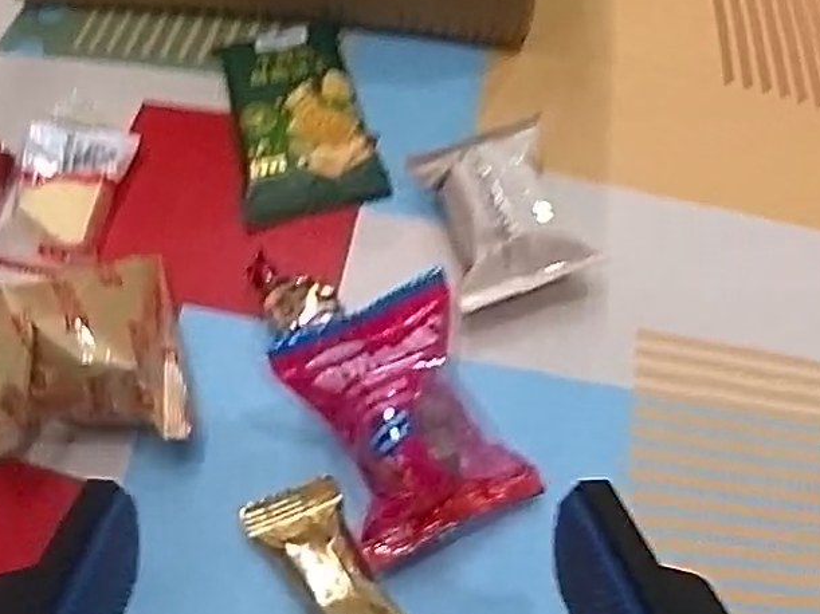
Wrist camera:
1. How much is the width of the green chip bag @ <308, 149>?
About 4.5 centimetres
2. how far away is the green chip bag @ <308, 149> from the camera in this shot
About 29.7 centimetres
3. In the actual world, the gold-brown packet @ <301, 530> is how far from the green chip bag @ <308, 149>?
About 13.6 centimetres
